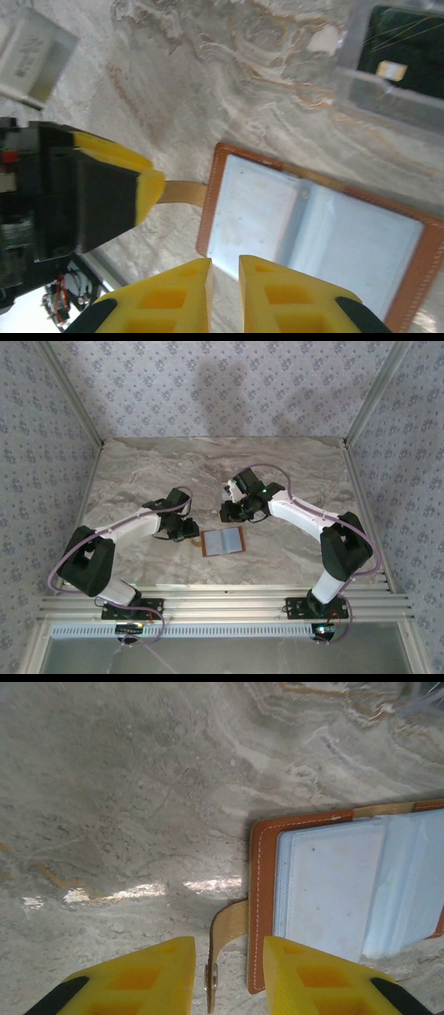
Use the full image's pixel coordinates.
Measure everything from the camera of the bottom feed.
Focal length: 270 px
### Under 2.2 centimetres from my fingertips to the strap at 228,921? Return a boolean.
false

